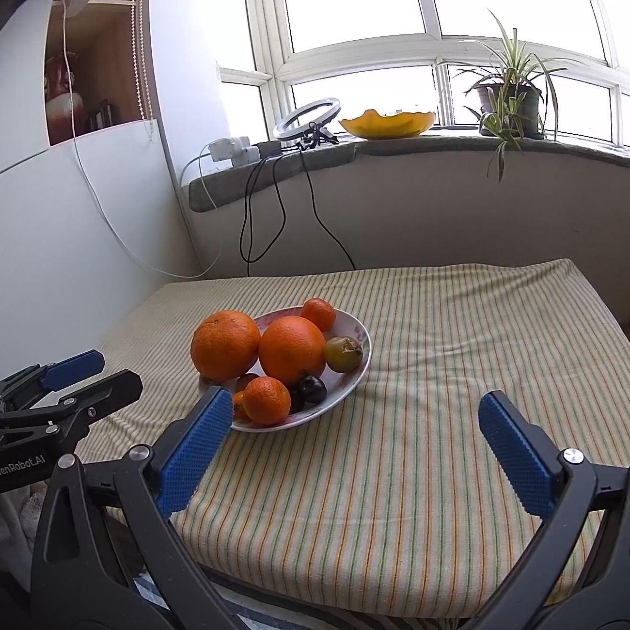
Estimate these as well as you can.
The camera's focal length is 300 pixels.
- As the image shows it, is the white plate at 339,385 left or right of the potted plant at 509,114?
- left
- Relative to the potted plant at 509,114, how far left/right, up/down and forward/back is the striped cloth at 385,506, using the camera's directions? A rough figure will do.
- left: 21 centimeters, then down: 43 centimeters, then back: 16 centimeters
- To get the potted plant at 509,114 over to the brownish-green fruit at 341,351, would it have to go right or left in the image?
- left
